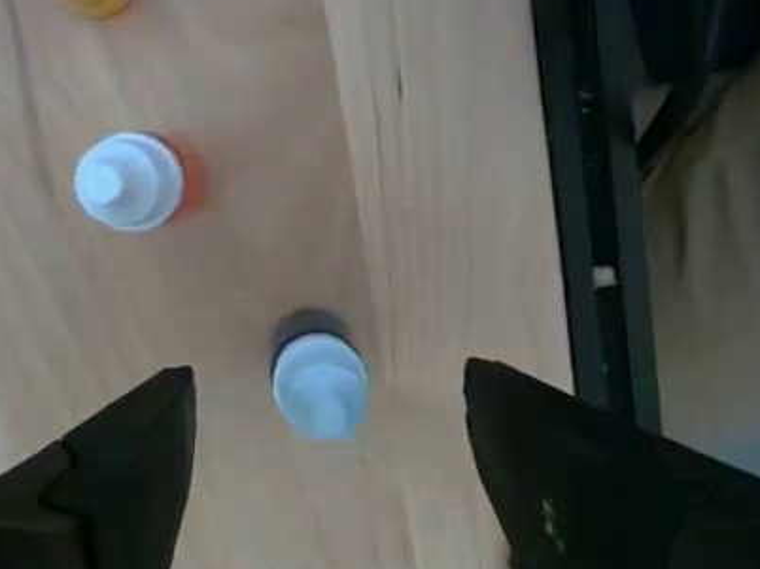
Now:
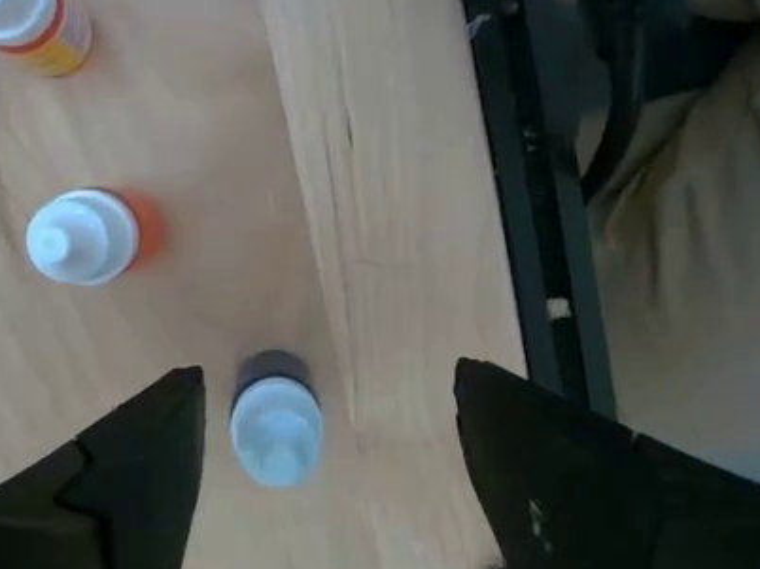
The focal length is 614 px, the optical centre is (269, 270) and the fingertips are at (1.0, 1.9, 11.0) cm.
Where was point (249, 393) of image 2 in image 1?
[292, 348]
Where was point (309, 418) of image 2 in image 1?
[352, 372]
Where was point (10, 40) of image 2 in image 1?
out of view
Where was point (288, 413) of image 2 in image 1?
[331, 366]
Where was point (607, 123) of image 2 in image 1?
[669, 92]
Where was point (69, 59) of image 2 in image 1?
out of view
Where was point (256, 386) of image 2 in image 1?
[298, 341]
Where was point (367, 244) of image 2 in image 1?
[412, 204]
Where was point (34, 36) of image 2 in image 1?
out of view
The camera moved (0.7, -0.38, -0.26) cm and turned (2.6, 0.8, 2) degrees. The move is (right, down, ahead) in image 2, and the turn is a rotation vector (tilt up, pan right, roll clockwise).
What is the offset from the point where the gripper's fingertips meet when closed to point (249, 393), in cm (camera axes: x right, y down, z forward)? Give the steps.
In image 1: (292, 348)
Lens distortion: small
Without the rotation = (292, 348) rotated by (-2.6, -0.8, -2) degrees = (287, 376)
Shift in x = 287 - 249 = 38 px
Pixels from centre = 287 - 269 = 18 px
Depth = (focal length × move right - pixels from centre × move ahead) / shift = (614 × 0.7 - 18 × (-0.26)) / 38 = (429.8 - (-4.68)) / 38 = 434.48 / 38 = 11.4 cm
Right of the camera = (x - centre x) × depth / focal length = (249 - 269) × 11.4 / 614 = -0.4 cm
Down from the camera = (y - centre y) × depth / focal length = (393 - 270) × 11.4 / 614 = 2.3 cm
Offset = (right, down, depth) - fingertips = (-0.4, 2.3, 11.4) - (1.0, 1.9, 11.0) = (-1.4, 0.4, 0.4) cm
Is that point where the fingertips would close? yes
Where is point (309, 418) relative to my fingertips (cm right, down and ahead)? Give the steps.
In image 1: (352, 372)
Lens distortion: small
Without the rotation = (352, 372) rotated by (-2.6, -0.8, -2) degrees = (348, 398)
Shift in x = 348 - 309 = 39 px
Pixels from centre = 348 - 269 = 79 px
Depth = (focal length × move right - pixels from centre × move ahead) / shift = (614 × 0.7 - 79 × (-0.26)) / 39 = (429.8 - (-20.54)) / 39 = 450.34 / 39 = 11.5 cm
Right of the camera = (x - centre x) × depth / focal length = (309 - 269) × 11.5 / 614 = 0.7 cm
Down from the camera = (y - centre y) × depth / focal length = (418 - 270) × 11.5 / 614 = 2.8 cm
Offset = (right, down, depth) - fingertips = (0.7, 2.8, 11.5) - (1.0, 1.9, 11.0) = (-0.3, 0.9, 0.5) cm
Is that point where the fingertips would close? maybe
